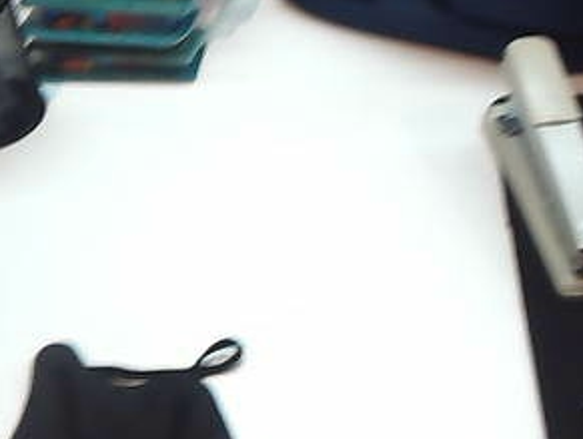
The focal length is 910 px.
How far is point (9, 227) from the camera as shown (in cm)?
54.6

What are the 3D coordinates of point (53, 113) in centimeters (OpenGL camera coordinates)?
(-16.7, 7.4, -63.0)

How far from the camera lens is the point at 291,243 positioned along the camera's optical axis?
1.710 ft

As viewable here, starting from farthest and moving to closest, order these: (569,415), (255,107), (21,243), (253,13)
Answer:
(253,13) > (255,107) > (21,243) > (569,415)

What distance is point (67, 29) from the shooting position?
0.65 meters

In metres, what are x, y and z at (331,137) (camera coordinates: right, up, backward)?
(0.026, 0.053, -0.589)

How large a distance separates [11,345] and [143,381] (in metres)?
0.08

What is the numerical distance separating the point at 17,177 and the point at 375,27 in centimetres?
27.6

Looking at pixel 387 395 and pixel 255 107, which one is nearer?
pixel 387 395

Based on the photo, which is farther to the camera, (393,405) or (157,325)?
(157,325)

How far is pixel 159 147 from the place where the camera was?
593 mm

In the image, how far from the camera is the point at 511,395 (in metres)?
0.44

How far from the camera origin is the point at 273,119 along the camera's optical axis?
23.89 inches

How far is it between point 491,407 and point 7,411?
9.31 inches

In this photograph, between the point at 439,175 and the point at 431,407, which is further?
the point at 439,175

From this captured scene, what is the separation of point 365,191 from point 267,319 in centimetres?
11.2

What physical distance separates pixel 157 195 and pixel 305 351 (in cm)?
15.3

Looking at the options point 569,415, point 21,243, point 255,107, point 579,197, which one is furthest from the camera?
point 255,107

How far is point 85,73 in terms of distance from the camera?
2.160 feet

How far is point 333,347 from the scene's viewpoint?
46.7 cm

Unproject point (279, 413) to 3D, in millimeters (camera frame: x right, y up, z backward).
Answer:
(-6, -94, -441)

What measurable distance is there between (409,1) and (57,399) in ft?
1.19

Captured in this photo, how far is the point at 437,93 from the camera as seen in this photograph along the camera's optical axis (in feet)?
2.02
